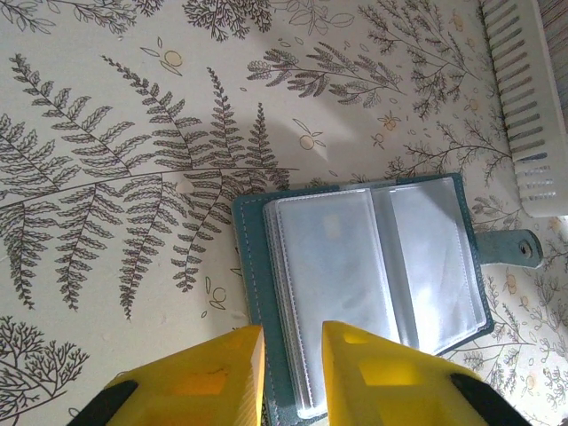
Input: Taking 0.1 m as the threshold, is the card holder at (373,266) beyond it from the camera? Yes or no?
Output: yes
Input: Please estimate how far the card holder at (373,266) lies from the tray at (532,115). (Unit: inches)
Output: Just about 7.3 in.
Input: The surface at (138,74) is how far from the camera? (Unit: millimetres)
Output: Close to 143 mm.
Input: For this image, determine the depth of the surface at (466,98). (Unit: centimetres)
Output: 25.5 cm, roughly.
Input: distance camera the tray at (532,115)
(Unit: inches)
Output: Approximately 9.8 in.
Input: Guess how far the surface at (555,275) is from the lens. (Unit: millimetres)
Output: The surface at (555,275) sits about 274 mm away.
